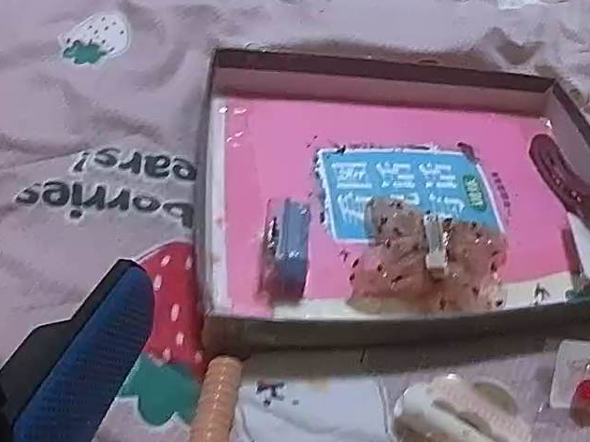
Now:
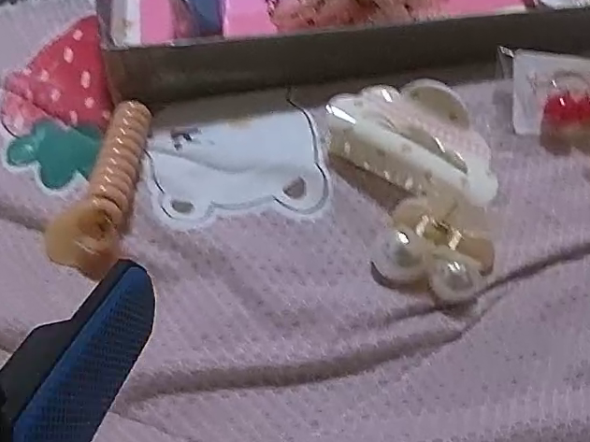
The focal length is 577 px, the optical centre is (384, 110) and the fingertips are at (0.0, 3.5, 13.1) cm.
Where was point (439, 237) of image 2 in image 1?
out of view
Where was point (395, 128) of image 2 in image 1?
[457, 414]
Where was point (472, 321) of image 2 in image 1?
out of view
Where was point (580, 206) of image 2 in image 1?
out of view
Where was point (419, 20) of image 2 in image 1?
[483, 305]
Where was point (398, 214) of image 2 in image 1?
out of view
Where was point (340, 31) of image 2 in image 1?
[417, 317]
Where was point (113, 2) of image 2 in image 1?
[205, 242]
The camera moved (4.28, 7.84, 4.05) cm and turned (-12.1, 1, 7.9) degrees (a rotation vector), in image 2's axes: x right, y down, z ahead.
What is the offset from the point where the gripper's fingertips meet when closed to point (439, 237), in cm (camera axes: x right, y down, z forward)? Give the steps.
In image 1: out of view, so can't triangulate
Depth by eye ≈ 20.8 cm
Right of the camera = (x − centre x) × depth / focal length = (439 − 384) × 20.8 / 577 = 2.0 cm
Down from the camera = (y − centre y) × depth / focal length = (237 − 110) × 20.8 / 577 = 4.6 cm
Offset = (right, down, depth) − fingertips = (2.0, 4.6, 20.8) − (0.0, 3.5, 13.1) = (2.0, 1.1, 7.7) cm
Would the fingertips close on that exact spot? no
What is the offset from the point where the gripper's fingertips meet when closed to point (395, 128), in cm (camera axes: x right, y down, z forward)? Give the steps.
In image 1: (457, 414)
Lens distortion: too large to triangulate
Depth by eye ≈ 23.5 cm
Right of the camera = (x − centre x) × depth / focal length = (395 − 384) × 23.5 / 577 = 0.4 cm
Down from the camera = (y − centre y) × depth / focal length = (128 − 110) × 23.5 / 577 = 0.7 cm
Offset = (right, down, depth) − fingertips = (0.4, 0.7, 23.5) − (0.0, 3.5, 13.1) = (0.4, -2.8, 10.4) cm
Would the fingertips close on that exact spot? no
